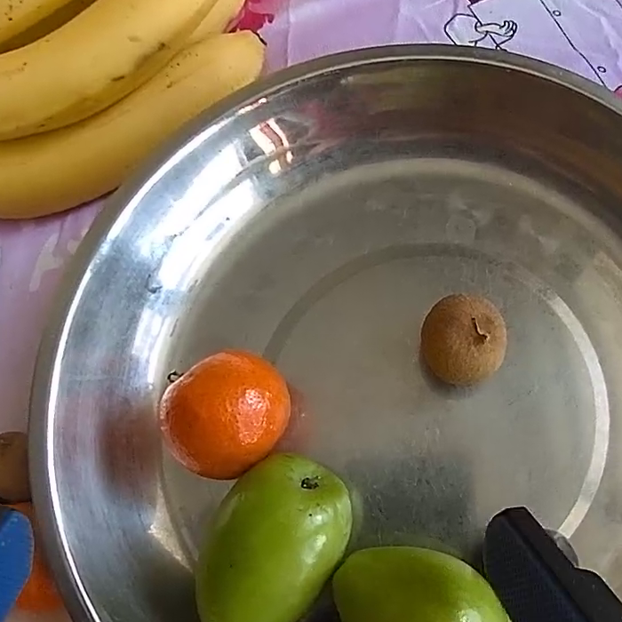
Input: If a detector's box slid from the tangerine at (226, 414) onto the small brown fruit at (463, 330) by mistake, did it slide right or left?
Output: right
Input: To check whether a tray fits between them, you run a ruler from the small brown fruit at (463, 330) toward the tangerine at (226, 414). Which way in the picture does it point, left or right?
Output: left
